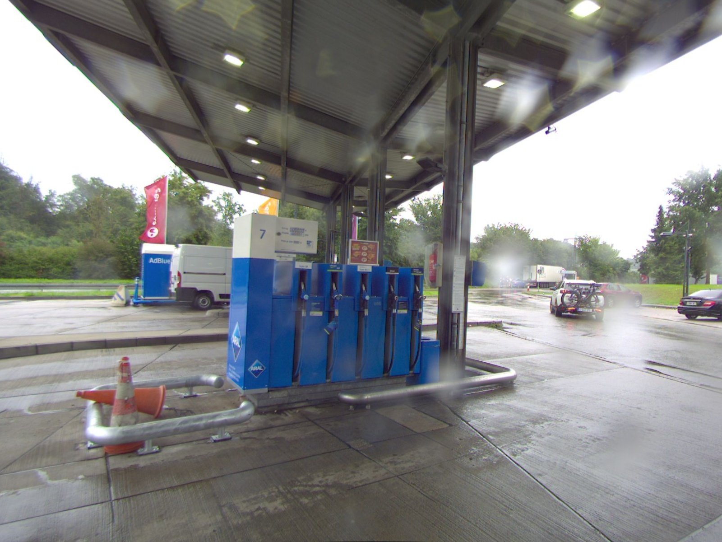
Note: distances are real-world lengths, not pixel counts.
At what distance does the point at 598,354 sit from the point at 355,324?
17.4ft

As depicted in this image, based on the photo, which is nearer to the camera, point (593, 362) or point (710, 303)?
point (593, 362)

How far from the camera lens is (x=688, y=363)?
304 inches

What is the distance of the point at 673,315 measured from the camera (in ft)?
65.7

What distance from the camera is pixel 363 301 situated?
17.4ft

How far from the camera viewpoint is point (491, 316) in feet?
45.4

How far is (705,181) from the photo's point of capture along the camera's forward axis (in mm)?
47440

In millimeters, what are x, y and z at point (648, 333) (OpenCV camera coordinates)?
(7871, 1638, 11876)

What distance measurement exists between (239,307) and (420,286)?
7.64ft

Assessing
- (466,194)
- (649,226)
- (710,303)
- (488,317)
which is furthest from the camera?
(649,226)

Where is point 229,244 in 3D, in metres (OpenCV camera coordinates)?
(-1.45, -0.29, 4.99)

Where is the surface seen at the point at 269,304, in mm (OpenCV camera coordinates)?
(-972, 341, 4744)

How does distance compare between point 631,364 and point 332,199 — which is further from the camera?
point 332,199

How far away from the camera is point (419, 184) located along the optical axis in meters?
19.9

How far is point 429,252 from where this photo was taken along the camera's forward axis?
627 centimetres

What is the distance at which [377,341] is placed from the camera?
17.9 ft

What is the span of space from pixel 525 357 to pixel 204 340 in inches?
246

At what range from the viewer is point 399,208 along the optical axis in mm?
56327

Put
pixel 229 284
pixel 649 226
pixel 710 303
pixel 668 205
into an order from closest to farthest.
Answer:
1. pixel 229 284
2. pixel 710 303
3. pixel 649 226
4. pixel 668 205

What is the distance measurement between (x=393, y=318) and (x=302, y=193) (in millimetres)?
18215

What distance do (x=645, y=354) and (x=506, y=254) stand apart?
220 feet

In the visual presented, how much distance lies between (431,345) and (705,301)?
19.7m

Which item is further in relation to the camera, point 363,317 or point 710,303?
point 710,303
